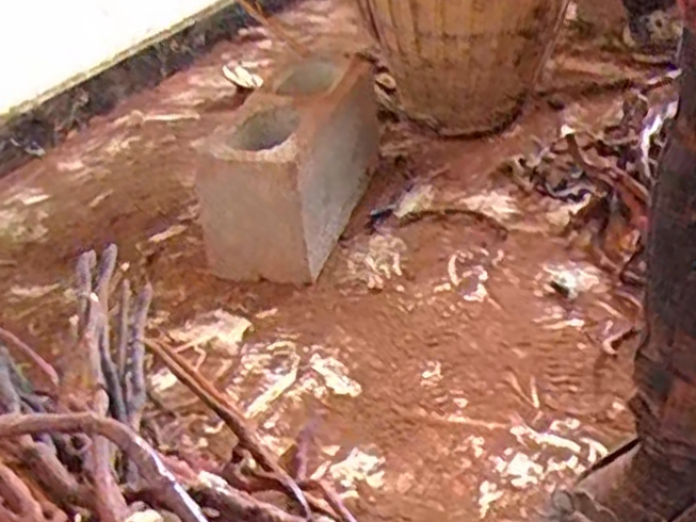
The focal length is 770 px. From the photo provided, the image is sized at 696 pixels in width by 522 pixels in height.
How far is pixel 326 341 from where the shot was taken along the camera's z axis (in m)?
0.98

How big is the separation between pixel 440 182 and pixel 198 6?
1.17m

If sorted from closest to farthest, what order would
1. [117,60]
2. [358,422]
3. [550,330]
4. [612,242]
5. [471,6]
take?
[358,422], [550,330], [612,242], [471,6], [117,60]

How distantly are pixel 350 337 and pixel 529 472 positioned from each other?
0.31 metres

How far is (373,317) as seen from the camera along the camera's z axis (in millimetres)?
1014

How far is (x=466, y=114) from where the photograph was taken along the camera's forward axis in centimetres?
141.5

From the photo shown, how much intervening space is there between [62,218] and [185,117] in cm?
52.4

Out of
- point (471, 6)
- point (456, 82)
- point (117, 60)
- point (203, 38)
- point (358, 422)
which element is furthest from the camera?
point (203, 38)

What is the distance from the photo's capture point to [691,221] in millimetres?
500

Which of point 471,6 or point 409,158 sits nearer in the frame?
point 471,6

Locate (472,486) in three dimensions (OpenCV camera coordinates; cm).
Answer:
(12.1, 21.9, 74.7)

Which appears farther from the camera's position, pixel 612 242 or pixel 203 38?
pixel 203 38

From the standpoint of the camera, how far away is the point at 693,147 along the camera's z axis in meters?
0.46

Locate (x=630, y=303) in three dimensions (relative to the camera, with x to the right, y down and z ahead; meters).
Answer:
(0.351, 0.052, 0.959)

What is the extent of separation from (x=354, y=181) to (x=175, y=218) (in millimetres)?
320

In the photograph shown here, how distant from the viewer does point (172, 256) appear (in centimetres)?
120.7

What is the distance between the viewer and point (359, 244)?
1170 mm

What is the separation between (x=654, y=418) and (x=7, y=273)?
98.6 centimetres

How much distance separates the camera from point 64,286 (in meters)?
1.18

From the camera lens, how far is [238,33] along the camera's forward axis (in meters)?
2.33

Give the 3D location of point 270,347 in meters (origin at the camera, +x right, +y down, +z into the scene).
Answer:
(-0.099, 0.111, 0.980)

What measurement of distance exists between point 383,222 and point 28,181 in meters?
0.79

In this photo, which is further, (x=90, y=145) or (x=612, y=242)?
(x=90, y=145)
